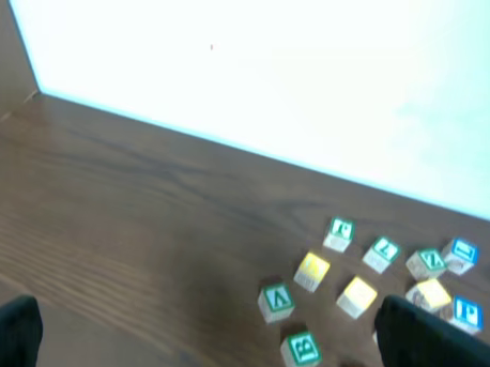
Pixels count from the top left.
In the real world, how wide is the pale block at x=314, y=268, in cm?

Probably around 3.1 centimetres.

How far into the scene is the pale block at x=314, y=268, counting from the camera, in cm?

Roughly 42.7 centimetres from the viewpoint.

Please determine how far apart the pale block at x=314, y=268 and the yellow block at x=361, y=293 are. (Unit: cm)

I'd say 6.0 centimetres.

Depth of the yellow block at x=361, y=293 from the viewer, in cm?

The depth is 40.8 centimetres.

